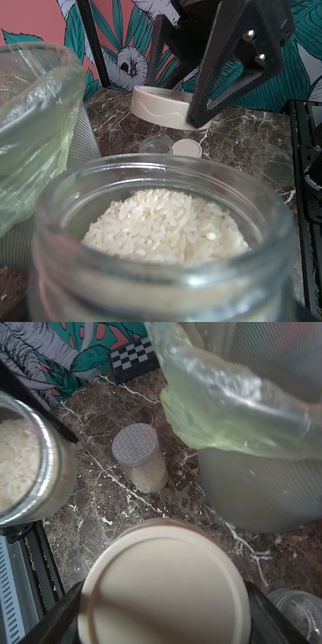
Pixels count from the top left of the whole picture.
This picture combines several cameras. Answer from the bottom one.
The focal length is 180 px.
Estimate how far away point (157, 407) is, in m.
0.516
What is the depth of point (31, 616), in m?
0.357
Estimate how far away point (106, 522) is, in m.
0.405
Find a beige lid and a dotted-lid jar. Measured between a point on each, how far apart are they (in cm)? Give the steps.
Beige lid: pixel (162, 583), depth ≈ 8.2 cm
Dotted-lid jar: pixel (138, 452), depth ≈ 30.6 cm
Gap across the image ≈ 10.4 cm
Depth gap = 30.6 - 8.2 = 22.4 cm
Total distance = √(gap across the image² + depth gap²) = √(10.4² + 22.4²) = 24.7 cm
